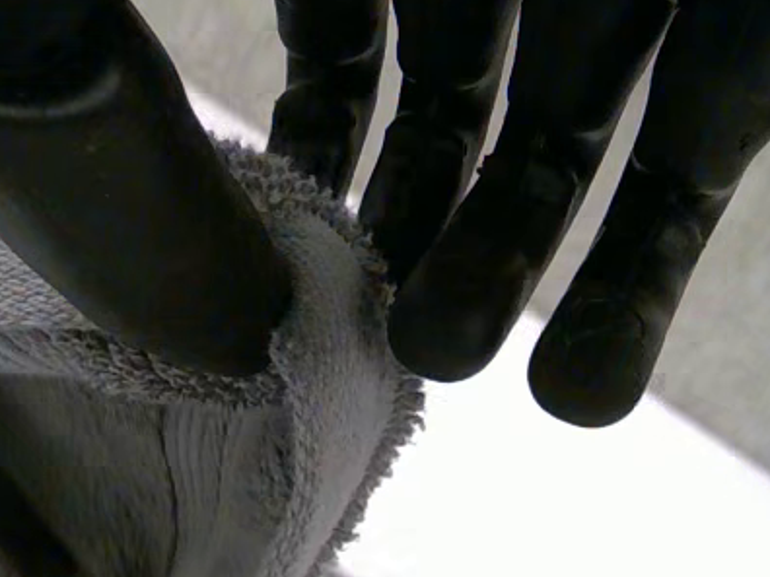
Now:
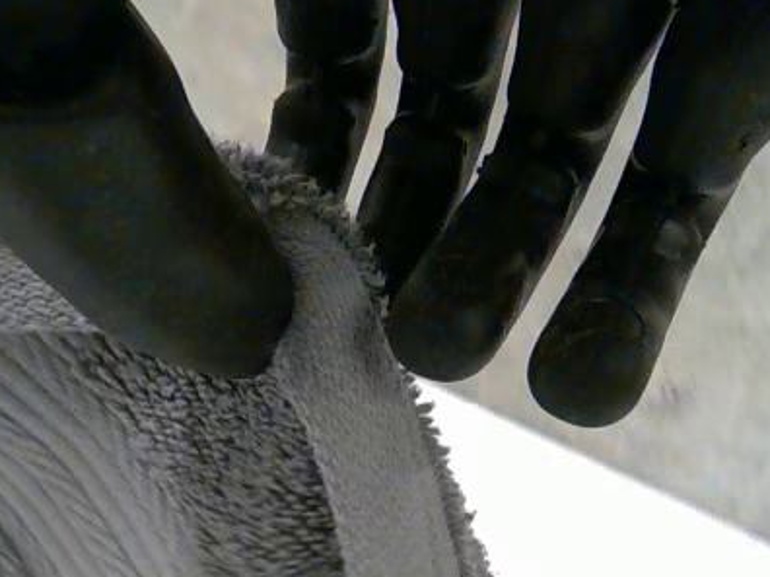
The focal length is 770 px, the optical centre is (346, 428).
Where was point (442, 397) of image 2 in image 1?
hidden
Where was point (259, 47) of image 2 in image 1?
out of view
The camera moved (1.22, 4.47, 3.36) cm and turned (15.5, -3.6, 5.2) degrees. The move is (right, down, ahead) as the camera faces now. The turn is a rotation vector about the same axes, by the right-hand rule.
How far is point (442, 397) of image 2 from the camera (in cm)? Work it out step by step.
Same point in image 1: hidden, so can't triangulate
Depth ≈ 67.4 cm
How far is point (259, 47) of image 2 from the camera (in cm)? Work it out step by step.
Same point in image 1: out of view, so can't triangulate
Depth ≈ 79.3 cm
